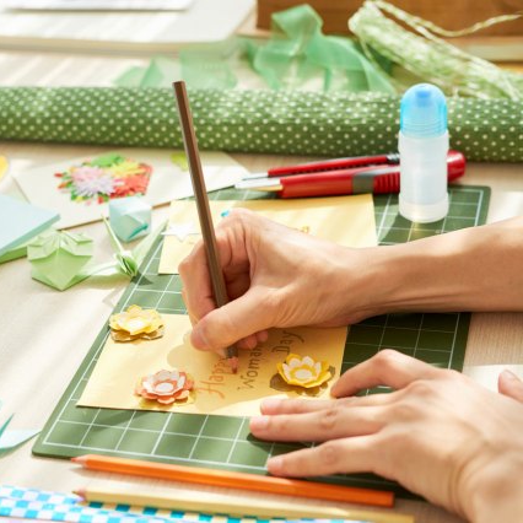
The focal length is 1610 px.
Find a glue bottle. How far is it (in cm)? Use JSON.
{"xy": [424, 155], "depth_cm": 106.9}
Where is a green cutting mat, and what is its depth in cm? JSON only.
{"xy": [235, 432], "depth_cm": 91.0}
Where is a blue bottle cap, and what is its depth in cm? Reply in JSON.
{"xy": [424, 112], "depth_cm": 105.2}
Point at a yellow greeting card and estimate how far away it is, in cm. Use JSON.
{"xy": [206, 371], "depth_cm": 96.3}
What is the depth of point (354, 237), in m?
1.068
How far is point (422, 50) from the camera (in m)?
1.262
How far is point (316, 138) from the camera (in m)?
1.176
